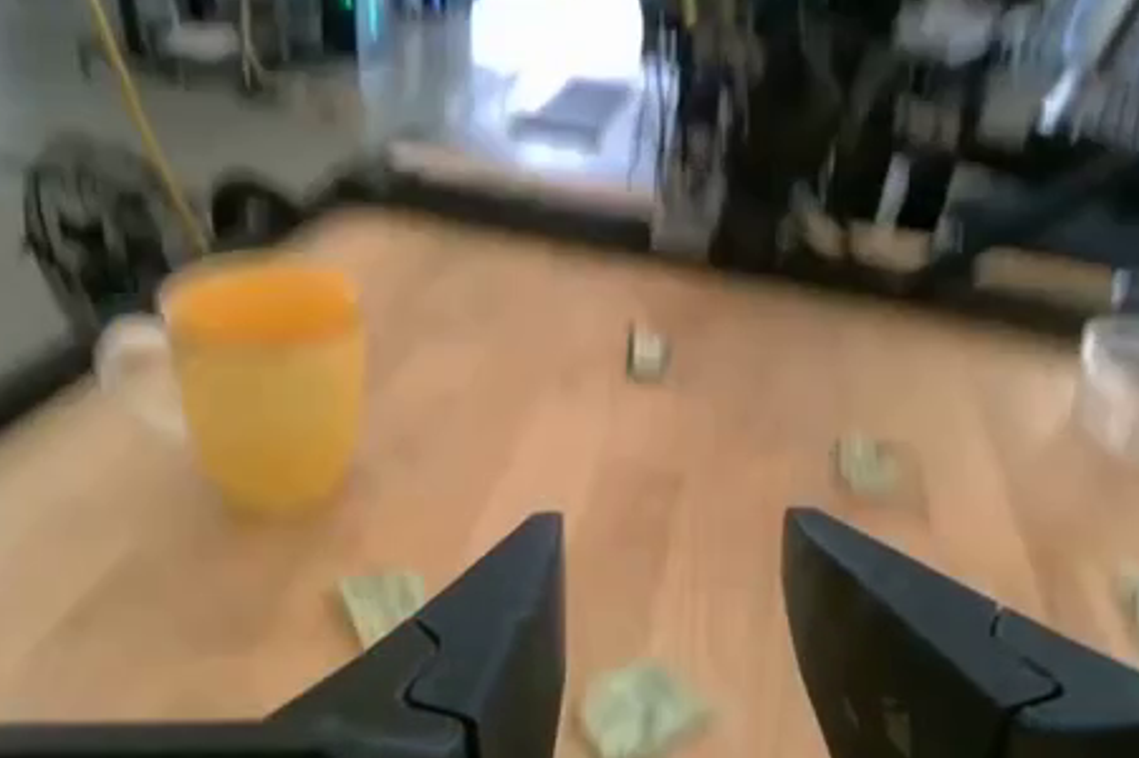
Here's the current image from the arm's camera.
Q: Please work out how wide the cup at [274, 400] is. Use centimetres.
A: 11.2 cm
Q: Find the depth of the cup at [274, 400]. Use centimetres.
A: 35.0 cm
